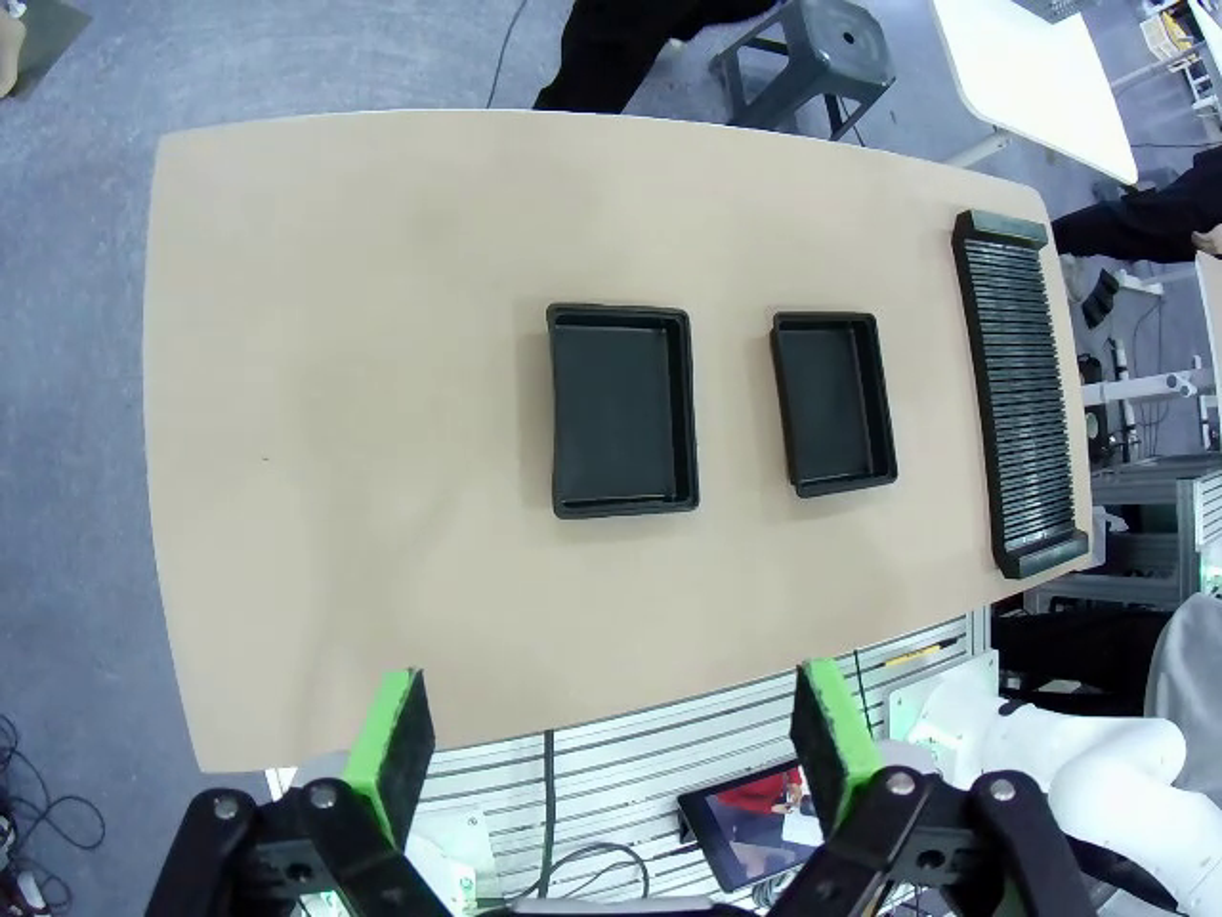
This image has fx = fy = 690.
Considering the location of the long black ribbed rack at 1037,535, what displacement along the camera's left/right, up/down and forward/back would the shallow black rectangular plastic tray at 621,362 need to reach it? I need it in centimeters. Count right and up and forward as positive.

(56.9, -19.2, 16.1)

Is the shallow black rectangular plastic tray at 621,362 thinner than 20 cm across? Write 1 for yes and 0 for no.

1

